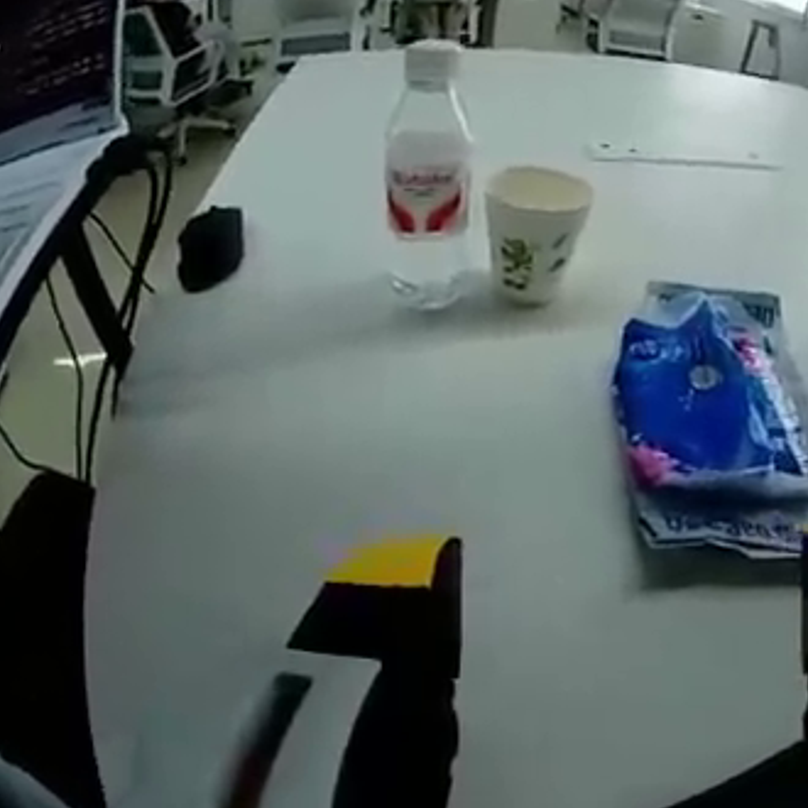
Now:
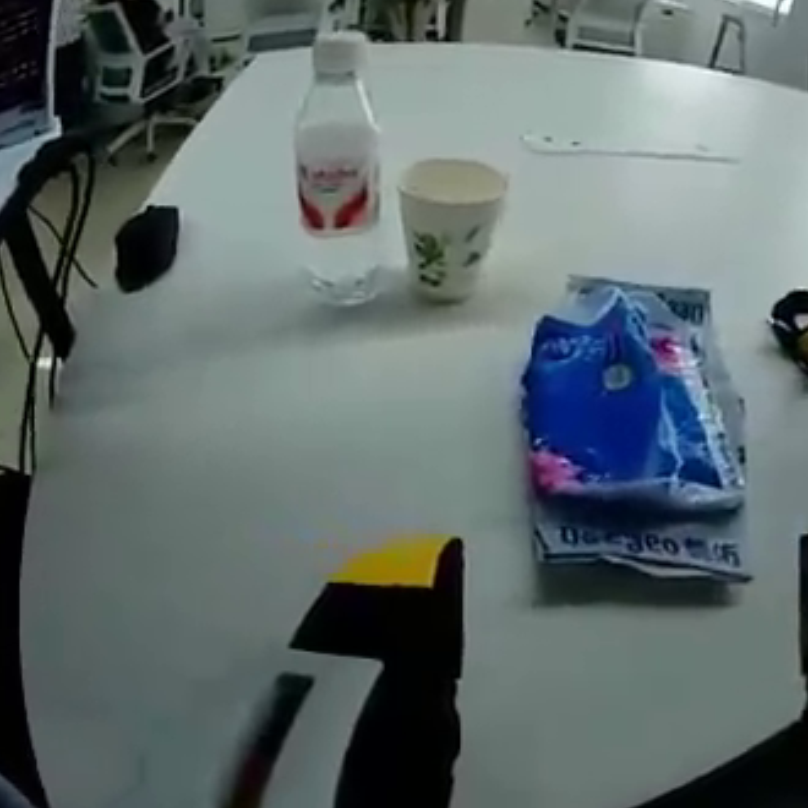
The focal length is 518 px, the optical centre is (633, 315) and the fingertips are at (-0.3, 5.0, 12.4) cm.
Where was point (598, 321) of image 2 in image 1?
[683, 324]
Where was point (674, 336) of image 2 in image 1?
[749, 338]
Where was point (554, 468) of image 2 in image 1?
[653, 462]
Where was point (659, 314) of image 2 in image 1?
[737, 317]
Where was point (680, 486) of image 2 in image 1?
[774, 475]
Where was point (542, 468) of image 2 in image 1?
[642, 462]
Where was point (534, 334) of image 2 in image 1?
[623, 336]
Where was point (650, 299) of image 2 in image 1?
[730, 303]
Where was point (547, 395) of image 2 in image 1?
[639, 394]
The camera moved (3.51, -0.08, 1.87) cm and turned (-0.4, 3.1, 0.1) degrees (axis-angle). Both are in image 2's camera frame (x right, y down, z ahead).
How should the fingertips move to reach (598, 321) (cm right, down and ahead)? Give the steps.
Same point in image 1: (683, 324)
Lens distortion: small
Without the rotation = (683, 324) rotated by (0.4, -3.1, -0.1) degrees = (655, 320)
Shift in x = 655 - 598 = 57 px
Pixels from centre = 655 - 633 = 22 px
Depth = (focal length · move right - pixels from centre · move ahead) / shift = (518 · 3.51 - 22 · 1.87) / 57 = (1818.18 - 41.14) / 57 = 1777.04 / 57 = 31.2 cm
Right of the camera = (x - centre x) · depth / focal length = (598 - 633) · 31.2 / 518 = -2.1 cm
Down from the camera = (y - centre y) · depth / focal length = (321 - 315) · 31.2 / 518 = 0.4 cm
Offset = (right, down, depth) - fingertips = (-2.1, 0.4, 31.2) - (-0.3, 5.0, 12.4) = (-1.8, -4.6, 18.8) cm
Would closing now pinch that exact spot? no
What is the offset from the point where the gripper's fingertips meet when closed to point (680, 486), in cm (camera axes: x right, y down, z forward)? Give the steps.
Same point in image 1: (774, 475)
Lens distortion: too large to triangulate
Estimated depth ≈ 23.4 cm
Right of the camera ≈ 2.2 cm
Down from the camera ≈ 8.1 cm
Offset = (right, down, depth) - fingertips = (2.2, 8.1, 23.4) - (-0.3, 5.0, 12.4) = (2.5, 3.1, 11.0) cm
Would closing now pinch that exact spot? no
